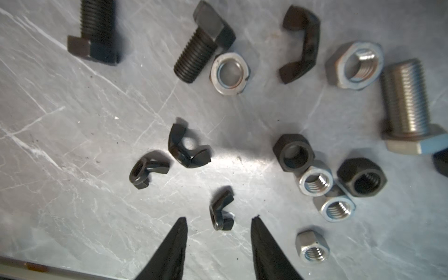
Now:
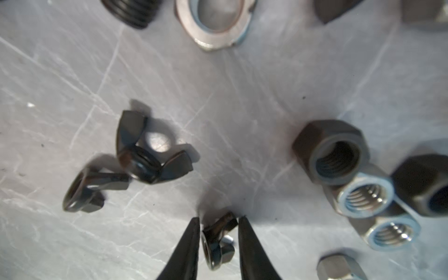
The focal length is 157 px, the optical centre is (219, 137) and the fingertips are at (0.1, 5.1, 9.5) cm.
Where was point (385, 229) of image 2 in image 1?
[333, 206]
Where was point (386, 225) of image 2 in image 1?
[333, 202]
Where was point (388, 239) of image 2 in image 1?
[336, 214]
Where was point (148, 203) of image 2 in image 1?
[178, 185]
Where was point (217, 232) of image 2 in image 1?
[218, 204]
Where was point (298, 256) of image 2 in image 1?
[281, 231]
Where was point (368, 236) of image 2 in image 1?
[322, 210]
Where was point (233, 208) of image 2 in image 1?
[235, 191]
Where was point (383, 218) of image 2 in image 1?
[331, 198]
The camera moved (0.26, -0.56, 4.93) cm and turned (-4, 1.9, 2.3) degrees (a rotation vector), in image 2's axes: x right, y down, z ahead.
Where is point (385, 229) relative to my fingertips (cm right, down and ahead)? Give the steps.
Match in image 1: (333, 206)
Lens distortion: small
Without the rotation = (333, 206) rotated by (4, -1.9, -2.3) degrees = (325, 188)
Parallax in x = 325 − 385 = -60 px
Pixels from centre = 325 − 219 = 106 px
Depth = (focal length × move right − pixels from centre × move ahead) / parallax = (157 × 0.26 − 106 × 4.93) / (-60) = (40.82 − 522.58) / (-60) = -481.76 / (-60) = 8.0 cm
Right of the camera ≈ 8.5 cm
Down from the camera ≈ 4.4 cm
From the fingertips = (right, down, depth) − fingertips = (8.5, 4.4, 8.0) − (0.1, 5.1, 9.5) = (8.4, -0.7, -1.5) cm
Would the fingertips close on that exact spot? no
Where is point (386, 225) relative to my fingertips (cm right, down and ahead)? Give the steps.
Match in image 1: (333, 202)
Lens distortion: small
Without the rotation = (333, 202) rotated by (4, -1.9, -2.3) degrees = (325, 184)
Parallax in x = 325 − 386 = -61 px
Pixels from centre = 325 − 219 = 106 px
Depth = (focal length × move right − pixels from centre × move ahead) / parallax = (157 × 0.26 − 106 × 4.93) / (-61) = (40.82 − 522.58) / (-61) = -481.76 / (-61) = 7.9 cm
Right of the camera ≈ 8.4 cm
Down from the camera ≈ 4.1 cm
From the fingertips = (right, down, depth) − fingertips = (8.4, 4.1, 7.9) − (0.1, 5.1, 9.5) = (8.3, -1.0, -1.6) cm
Would the fingertips close on that exact spot? no
